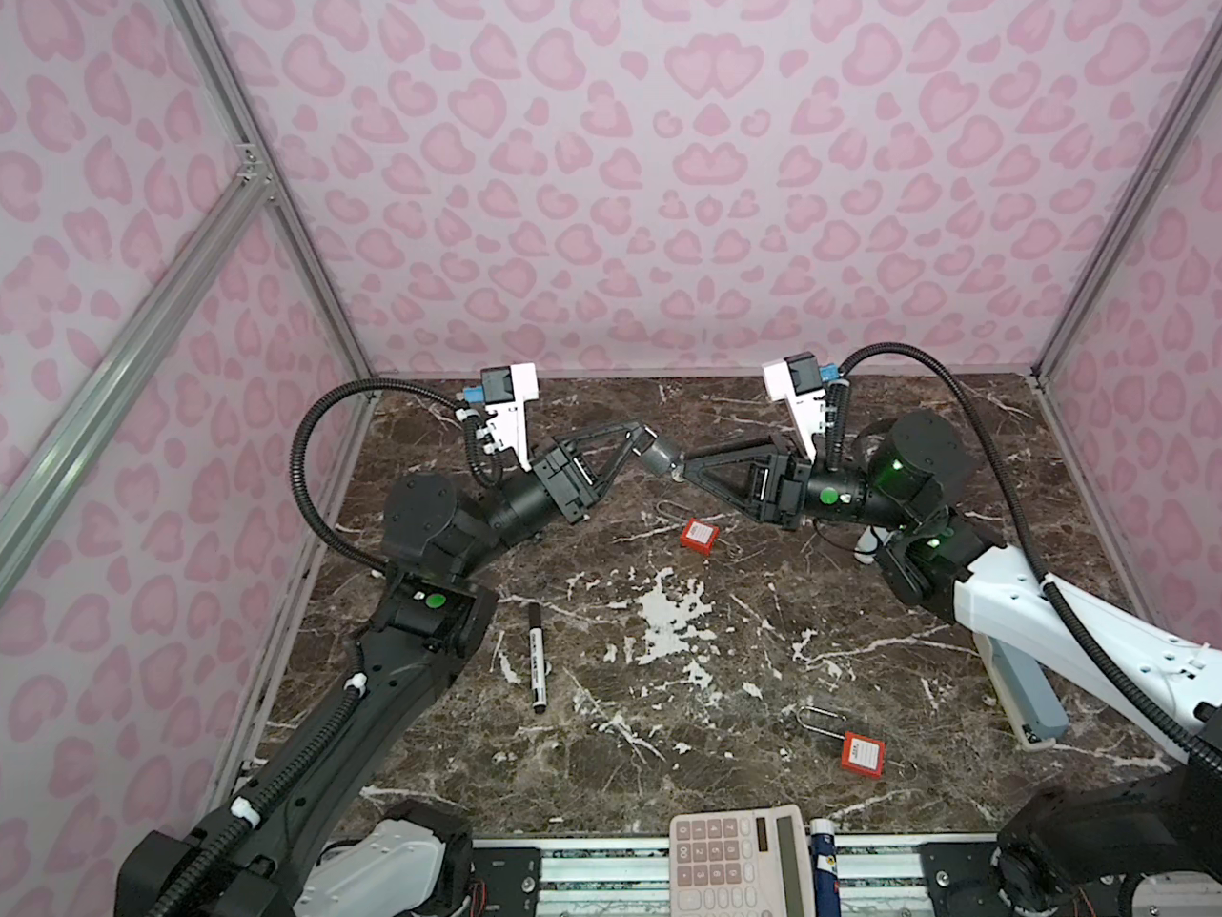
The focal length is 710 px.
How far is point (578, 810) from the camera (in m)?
0.80
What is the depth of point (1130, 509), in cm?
107.1
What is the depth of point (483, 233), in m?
1.06
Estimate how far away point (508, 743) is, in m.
0.85
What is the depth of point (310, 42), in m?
0.86
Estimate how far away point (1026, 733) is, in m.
0.84
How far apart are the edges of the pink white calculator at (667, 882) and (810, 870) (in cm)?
14.7
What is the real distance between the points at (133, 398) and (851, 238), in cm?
92.3
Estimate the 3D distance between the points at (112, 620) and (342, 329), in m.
0.57
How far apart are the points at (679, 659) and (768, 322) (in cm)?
57.7
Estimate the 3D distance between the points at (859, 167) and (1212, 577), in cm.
70.7
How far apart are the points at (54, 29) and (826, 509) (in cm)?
83.8
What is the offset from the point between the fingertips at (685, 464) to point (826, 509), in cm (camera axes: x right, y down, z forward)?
12.2, 3.8, -1.9
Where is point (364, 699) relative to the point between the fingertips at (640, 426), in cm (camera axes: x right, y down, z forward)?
-18.6, 19.2, -14.6
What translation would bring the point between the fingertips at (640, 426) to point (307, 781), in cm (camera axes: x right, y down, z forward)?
-20.0, 22.4, -19.6
